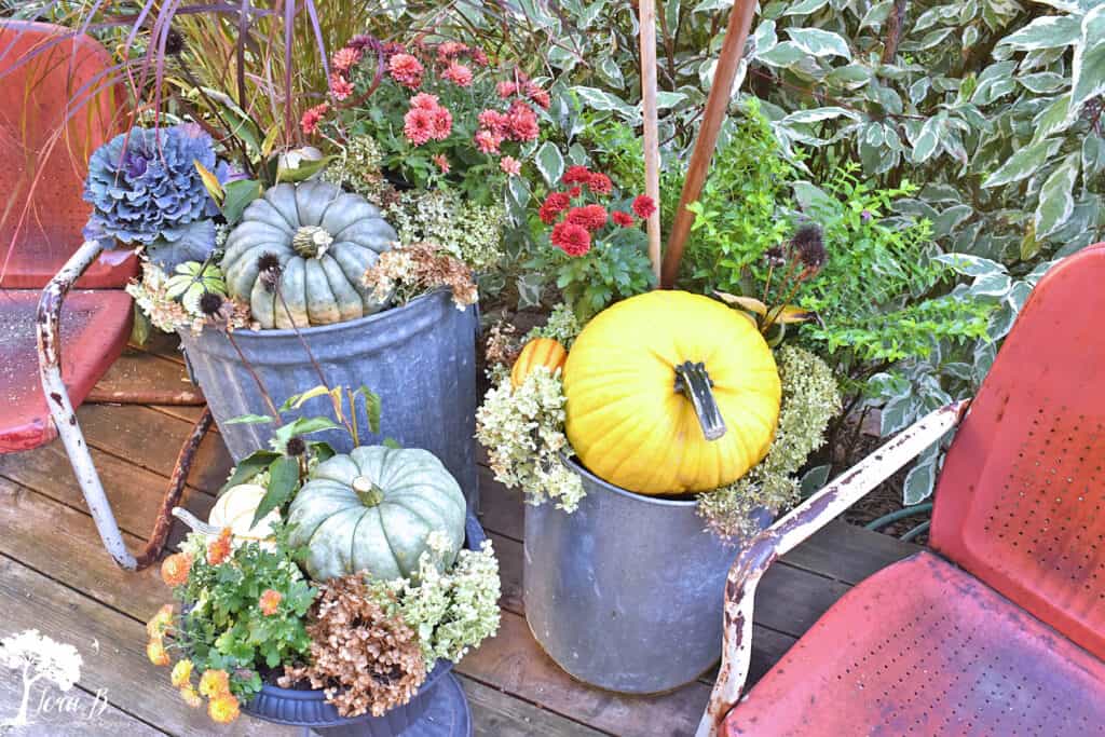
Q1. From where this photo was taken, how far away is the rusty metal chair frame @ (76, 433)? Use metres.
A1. Looks like 1.84 meters.

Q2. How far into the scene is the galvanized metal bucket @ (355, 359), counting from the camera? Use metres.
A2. 1.72 meters.

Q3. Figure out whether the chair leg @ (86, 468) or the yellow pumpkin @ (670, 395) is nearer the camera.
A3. That's the yellow pumpkin.

